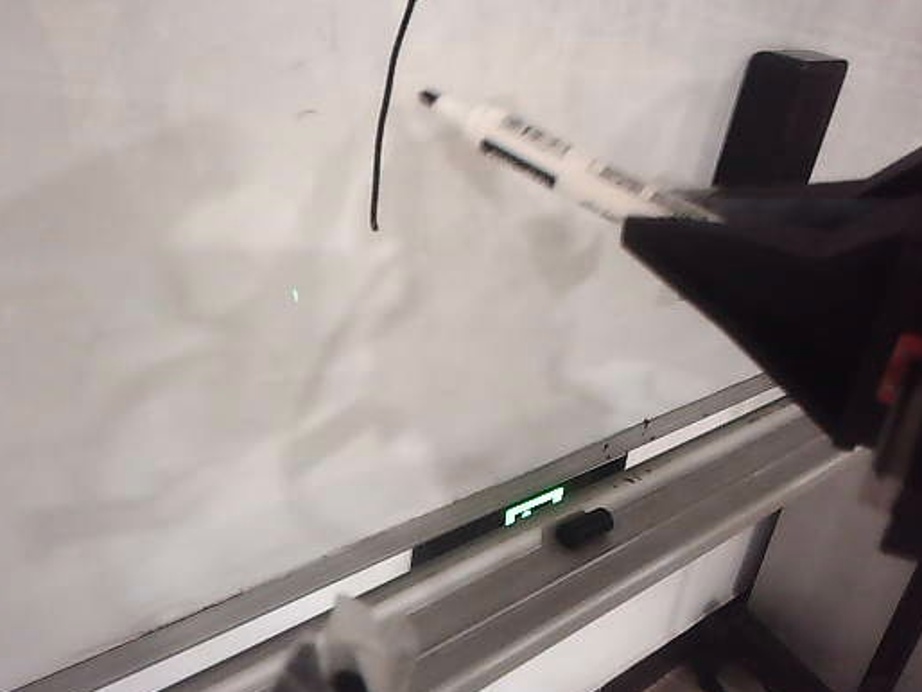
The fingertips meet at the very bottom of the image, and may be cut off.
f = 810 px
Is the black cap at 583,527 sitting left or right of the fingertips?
right
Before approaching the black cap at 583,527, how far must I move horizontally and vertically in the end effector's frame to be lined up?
right 11.2 centimeters; down 23.8 centimeters
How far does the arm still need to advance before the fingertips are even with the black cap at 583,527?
about 29.3 centimeters
